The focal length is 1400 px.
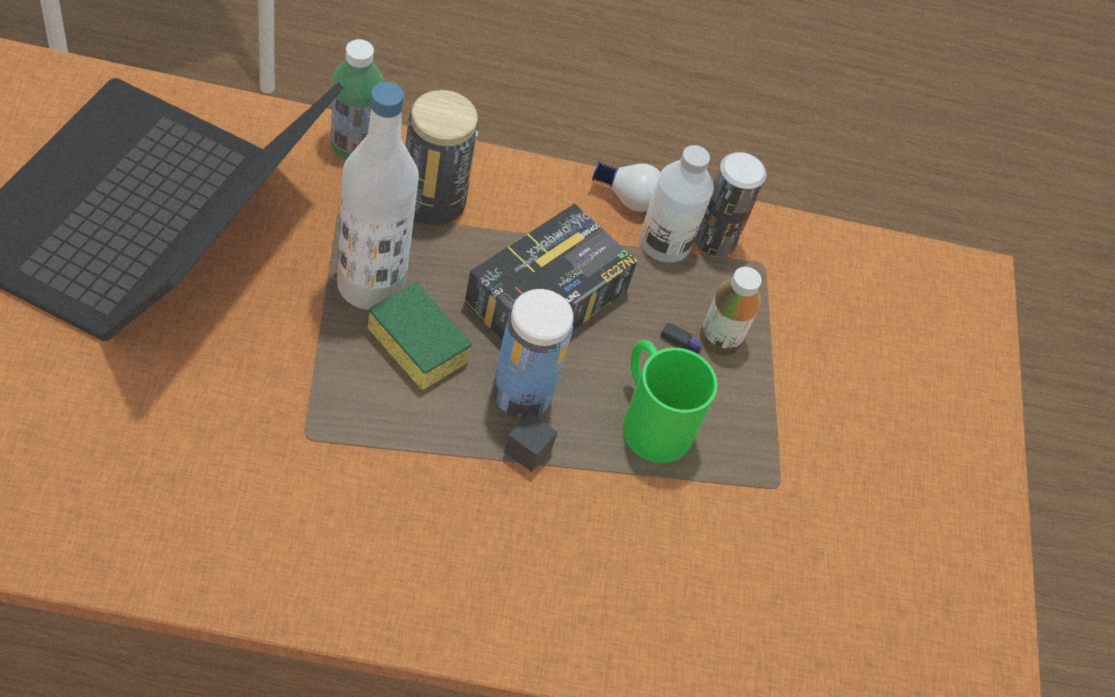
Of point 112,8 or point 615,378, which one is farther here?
point 112,8

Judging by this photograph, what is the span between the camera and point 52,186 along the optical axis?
1555 mm

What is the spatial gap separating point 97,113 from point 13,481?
0.475m

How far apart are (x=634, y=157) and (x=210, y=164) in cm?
127.9

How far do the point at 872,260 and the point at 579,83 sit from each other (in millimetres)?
1258

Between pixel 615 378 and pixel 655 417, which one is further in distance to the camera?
pixel 615 378

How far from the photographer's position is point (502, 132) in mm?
2729

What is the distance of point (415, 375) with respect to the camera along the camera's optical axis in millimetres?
1491

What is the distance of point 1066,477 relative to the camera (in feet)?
8.170

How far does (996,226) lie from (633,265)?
58.14 inches

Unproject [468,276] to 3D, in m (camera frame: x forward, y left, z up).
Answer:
(1.591, 0.101, 0.082)

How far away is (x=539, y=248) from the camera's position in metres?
1.551

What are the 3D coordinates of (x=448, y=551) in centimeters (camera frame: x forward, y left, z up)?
(140.1, 10.9, -20.2)

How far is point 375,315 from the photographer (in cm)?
149.6

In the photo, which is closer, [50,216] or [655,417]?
[655,417]

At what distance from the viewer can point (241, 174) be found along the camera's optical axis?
1.586 m

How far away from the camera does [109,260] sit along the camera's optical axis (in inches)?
59.50
